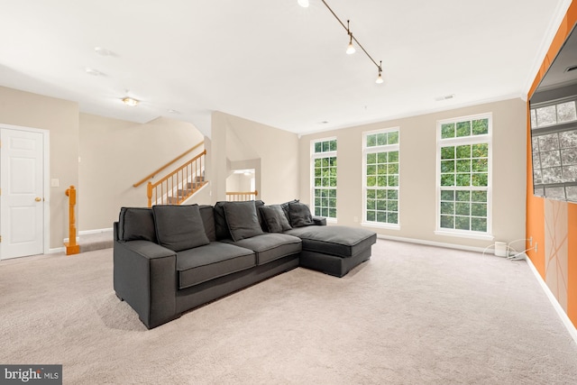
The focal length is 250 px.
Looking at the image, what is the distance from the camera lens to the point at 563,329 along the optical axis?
198cm

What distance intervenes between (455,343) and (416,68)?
3054 millimetres

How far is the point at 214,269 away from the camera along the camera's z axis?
90.4 inches

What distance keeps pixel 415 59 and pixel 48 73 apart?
4.80m

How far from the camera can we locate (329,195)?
6484 millimetres

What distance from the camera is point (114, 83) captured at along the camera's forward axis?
3670 millimetres

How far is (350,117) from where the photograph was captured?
5.37 meters

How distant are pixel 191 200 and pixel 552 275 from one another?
6419 mm

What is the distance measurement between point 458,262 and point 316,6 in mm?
3905

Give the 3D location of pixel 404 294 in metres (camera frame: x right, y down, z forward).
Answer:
(1.24, 1.09, 2.63)

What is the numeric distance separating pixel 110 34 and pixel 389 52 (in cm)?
299

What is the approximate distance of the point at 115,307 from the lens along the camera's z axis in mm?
2295

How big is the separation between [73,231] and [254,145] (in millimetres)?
3679

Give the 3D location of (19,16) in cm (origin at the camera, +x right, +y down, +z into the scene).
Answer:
(-245, -160, 223)

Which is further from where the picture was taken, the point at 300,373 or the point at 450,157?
the point at 450,157

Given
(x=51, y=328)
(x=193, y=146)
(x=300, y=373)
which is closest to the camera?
(x=300, y=373)

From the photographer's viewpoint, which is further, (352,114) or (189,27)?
(352,114)

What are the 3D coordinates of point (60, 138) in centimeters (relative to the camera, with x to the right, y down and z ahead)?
(-397, -94, 427)

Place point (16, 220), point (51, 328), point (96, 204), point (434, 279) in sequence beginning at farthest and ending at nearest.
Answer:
point (96, 204)
point (16, 220)
point (434, 279)
point (51, 328)

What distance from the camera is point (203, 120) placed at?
5.56 m

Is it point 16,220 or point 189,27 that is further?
point 16,220

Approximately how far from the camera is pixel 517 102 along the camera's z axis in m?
4.02

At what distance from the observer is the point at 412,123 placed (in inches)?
198
